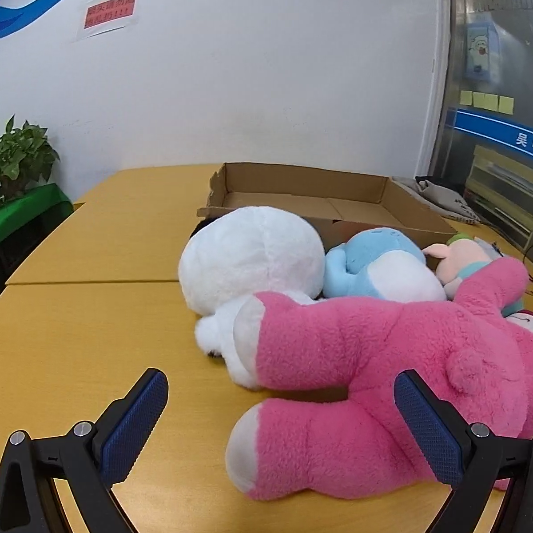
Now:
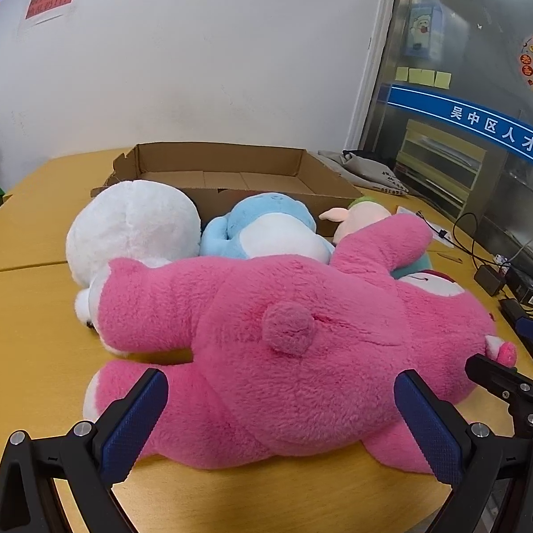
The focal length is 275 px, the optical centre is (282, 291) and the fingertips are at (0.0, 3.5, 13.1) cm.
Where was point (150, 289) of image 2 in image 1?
[316, 329]
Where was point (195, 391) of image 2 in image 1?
[364, 429]
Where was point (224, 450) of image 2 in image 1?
[384, 480]
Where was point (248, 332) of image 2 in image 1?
[433, 375]
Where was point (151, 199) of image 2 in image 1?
[288, 230]
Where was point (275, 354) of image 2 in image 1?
[455, 394]
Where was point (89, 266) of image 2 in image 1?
[217, 294]
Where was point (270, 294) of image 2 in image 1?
[447, 341]
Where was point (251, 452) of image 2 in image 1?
[404, 480]
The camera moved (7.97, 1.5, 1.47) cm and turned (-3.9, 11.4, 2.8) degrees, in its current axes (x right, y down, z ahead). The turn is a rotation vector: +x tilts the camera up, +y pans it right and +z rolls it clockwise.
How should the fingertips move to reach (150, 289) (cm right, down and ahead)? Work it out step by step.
In image 1: (316, 329)
Lens distortion: too large to triangulate
Depth ≈ 16.6 cm
Right of the camera ≈ -8.6 cm
Down from the camera ≈ -0.1 cm
From the fingertips = (right, down, depth) − fingertips = (-8.6, -0.1, 16.6) − (0.0, 3.5, 13.1) = (-8.6, -3.6, 3.5) cm
Would closing now pinch that exact spot? no
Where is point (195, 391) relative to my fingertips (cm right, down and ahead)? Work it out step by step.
In image 1: (364, 429)
Lens distortion: too large to triangulate
Depth ≈ 15.2 cm
Right of the camera ≈ -5.2 cm
Down from the camera ≈ 6.0 cm
From the fingertips = (right, down, depth) − fingertips = (-5.2, 6.0, 15.2) − (0.0, 3.5, 13.1) = (-5.2, 2.5, 2.1) cm
Would closing now pinch that exact spot? no
